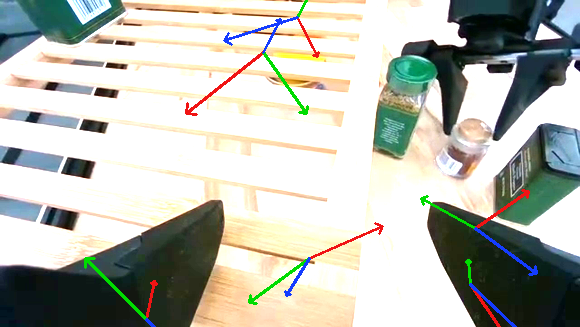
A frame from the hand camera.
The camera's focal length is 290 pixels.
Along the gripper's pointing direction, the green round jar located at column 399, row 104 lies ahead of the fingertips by 19.5 centimeters.
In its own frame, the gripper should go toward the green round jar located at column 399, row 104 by 9.4 centimeters to the right and 1.4 centimeters up.
